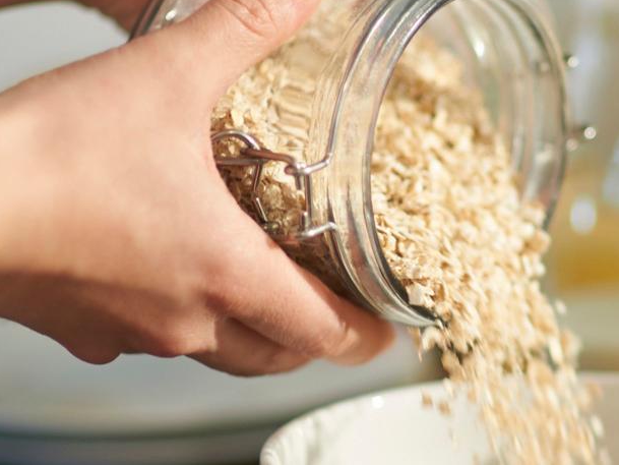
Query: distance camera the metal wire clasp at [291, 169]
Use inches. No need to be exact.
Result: approx. 19 in
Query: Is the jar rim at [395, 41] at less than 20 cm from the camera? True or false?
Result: false
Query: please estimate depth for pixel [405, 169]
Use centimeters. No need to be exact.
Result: approx. 53 cm
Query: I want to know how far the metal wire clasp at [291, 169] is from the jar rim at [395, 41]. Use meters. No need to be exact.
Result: approx. 0.04 m
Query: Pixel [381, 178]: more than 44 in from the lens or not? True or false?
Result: false
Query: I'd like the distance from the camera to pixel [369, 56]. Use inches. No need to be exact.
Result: approx. 20 in
